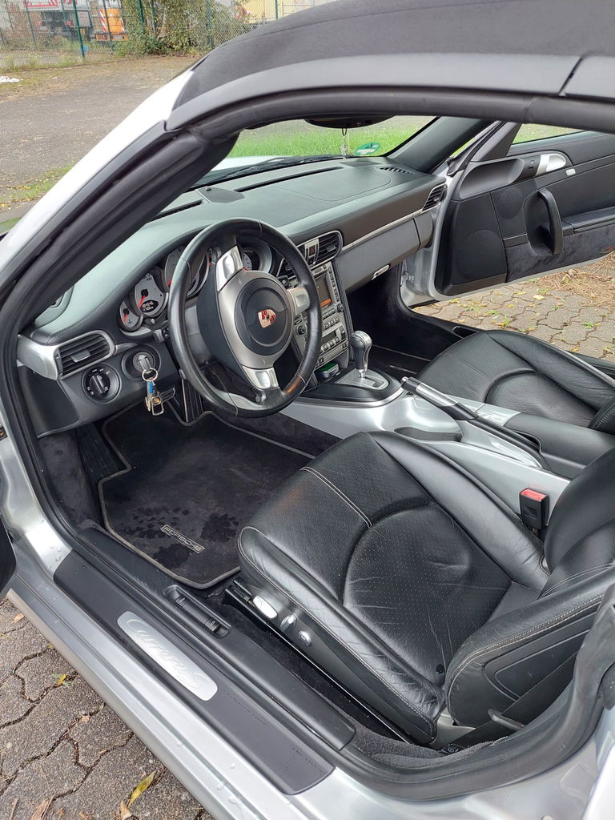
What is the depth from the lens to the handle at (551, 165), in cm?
213.7
